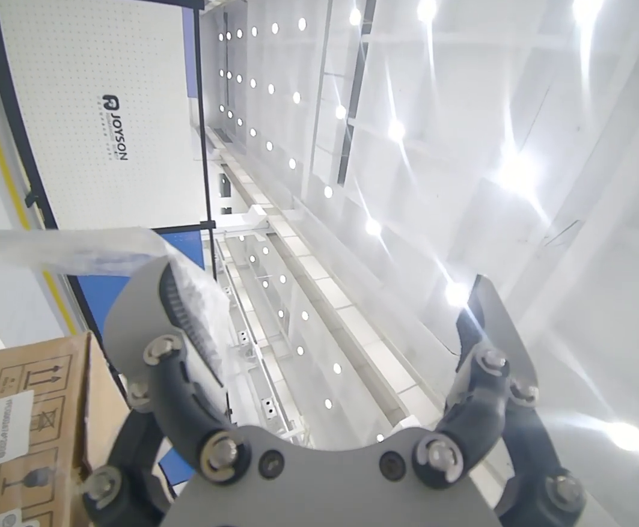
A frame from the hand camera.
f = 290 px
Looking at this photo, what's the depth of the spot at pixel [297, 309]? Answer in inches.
297.0 inches

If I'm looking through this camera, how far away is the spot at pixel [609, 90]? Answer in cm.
262.8 centimeters

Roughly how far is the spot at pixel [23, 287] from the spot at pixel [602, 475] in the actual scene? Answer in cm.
578.2 centimeters

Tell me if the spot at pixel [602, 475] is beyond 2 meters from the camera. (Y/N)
Y

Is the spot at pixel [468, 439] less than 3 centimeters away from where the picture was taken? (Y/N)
N

